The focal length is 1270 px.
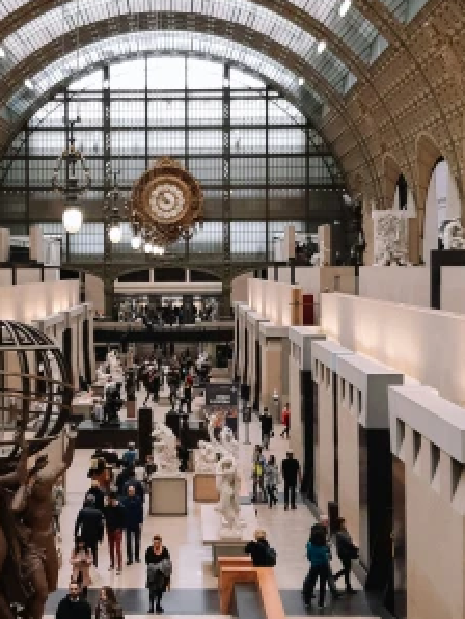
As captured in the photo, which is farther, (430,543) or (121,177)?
(121,177)

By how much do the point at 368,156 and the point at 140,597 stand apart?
3973 centimetres

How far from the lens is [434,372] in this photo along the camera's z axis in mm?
16706

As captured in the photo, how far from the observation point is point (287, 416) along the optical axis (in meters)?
32.3

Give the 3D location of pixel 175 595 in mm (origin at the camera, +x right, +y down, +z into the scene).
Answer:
(-805, 3995, 17852)

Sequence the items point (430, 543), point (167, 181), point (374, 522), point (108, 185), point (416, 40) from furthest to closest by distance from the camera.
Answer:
point (108, 185), point (167, 181), point (416, 40), point (374, 522), point (430, 543)

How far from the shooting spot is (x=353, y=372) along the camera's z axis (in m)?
19.2

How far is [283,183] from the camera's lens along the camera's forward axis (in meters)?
65.0

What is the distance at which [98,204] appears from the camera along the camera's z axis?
6499cm

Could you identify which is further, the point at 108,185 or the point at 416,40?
the point at 108,185

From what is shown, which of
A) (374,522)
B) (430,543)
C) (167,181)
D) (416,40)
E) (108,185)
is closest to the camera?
(430,543)

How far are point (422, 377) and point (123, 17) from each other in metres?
46.6

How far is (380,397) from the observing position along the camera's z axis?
17.3 metres

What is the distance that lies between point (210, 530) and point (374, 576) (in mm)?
3686

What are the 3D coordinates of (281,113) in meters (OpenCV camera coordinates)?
(2.48, -10.07, 65.29)

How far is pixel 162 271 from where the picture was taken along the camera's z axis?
6507 cm

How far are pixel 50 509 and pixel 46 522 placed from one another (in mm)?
120

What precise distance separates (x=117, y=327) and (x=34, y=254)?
276 inches

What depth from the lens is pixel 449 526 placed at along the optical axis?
499 inches

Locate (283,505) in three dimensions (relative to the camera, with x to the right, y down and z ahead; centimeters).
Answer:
(98, 381, 2486)

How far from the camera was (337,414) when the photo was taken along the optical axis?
21.6 meters

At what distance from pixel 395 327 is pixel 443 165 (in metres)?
27.4

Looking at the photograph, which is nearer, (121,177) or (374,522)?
(374,522)
